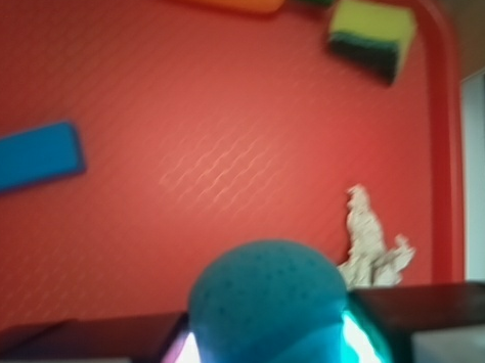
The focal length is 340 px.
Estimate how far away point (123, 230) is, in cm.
22.0
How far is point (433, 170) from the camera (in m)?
0.259
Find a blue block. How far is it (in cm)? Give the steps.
Location: (40, 154)
Endpoints: (21, 133), (33, 183)
Size in the image = √((33 − 21)² + (183 − 133)²) = 51 px
Real size ≈ 3.2 cm
Distance from the camera = focal length × real size ÷ size in the image = 340 × 3.2 ÷ 51 = 21.3 cm
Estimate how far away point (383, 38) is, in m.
0.235
